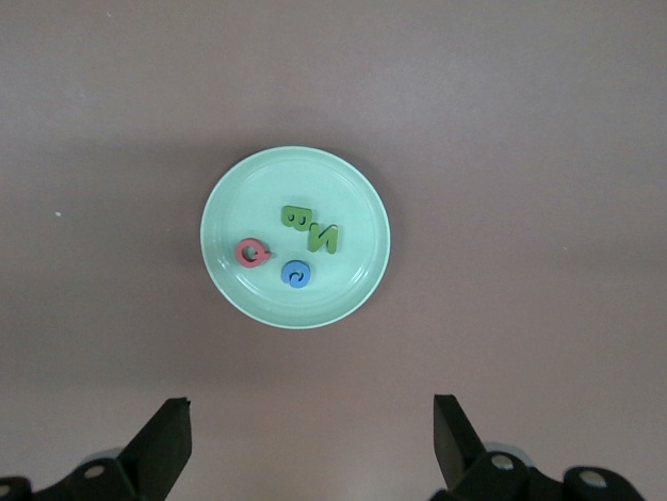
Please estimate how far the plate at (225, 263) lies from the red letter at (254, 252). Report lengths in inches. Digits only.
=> 1.3
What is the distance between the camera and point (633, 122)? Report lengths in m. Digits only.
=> 0.416
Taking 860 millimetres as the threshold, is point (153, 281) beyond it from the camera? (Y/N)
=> N
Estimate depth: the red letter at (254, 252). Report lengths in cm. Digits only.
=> 45.9
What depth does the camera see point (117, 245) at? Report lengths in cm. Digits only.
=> 46.2
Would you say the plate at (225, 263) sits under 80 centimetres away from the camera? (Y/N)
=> Y
